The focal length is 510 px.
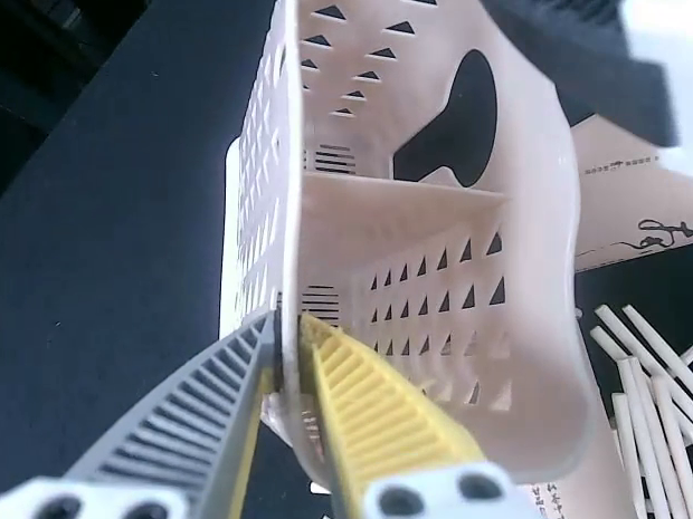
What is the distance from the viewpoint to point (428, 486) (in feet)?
0.25

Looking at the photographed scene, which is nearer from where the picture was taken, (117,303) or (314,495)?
(314,495)

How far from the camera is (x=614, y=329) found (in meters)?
0.25

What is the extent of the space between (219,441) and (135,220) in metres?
0.29

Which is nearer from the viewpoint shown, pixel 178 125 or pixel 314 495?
pixel 314 495

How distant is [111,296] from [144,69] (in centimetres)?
16.7

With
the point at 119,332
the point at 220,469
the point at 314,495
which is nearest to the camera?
the point at 220,469

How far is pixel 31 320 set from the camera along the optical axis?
1.172 ft

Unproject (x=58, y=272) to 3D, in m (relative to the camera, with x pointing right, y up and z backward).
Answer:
(-0.204, -0.009, -0.358)

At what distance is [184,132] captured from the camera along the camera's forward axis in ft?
1.14

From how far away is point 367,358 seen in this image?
0.373 ft

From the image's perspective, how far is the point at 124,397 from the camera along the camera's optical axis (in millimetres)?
318

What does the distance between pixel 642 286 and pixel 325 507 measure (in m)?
0.19

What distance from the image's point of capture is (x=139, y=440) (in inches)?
3.39

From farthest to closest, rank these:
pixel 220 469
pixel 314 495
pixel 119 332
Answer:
1. pixel 119 332
2. pixel 314 495
3. pixel 220 469

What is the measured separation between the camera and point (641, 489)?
234 millimetres

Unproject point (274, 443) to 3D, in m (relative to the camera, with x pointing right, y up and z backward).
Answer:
(-0.040, -0.103, -0.286)

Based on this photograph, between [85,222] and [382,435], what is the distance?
33.4 centimetres

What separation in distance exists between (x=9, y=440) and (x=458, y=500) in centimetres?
37.5

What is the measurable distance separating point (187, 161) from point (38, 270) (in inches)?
5.48

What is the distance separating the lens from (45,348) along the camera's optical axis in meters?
0.35

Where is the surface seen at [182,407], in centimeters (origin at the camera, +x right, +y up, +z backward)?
(-3.0, -2.8, -9.4)

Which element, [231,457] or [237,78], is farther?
[237,78]
